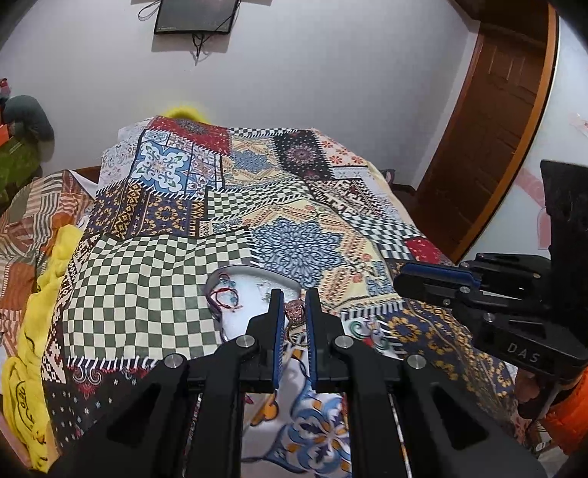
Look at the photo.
### Camera distance of the patchwork bedspread at (150, 281)?
(a) 1156 millimeters
(b) 238 millimeters
(c) 683 millimeters
(d) 403 millimeters
b

### whats closer to the camera the spot at (418, 57) or the spot at (244, 58)
(a) the spot at (418, 57)
(b) the spot at (244, 58)
b

### Could you check which is nearer to the camera, the spot at (378, 143) or the spot at (405, 71)?
(a) the spot at (405, 71)
(b) the spot at (378, 143)
a

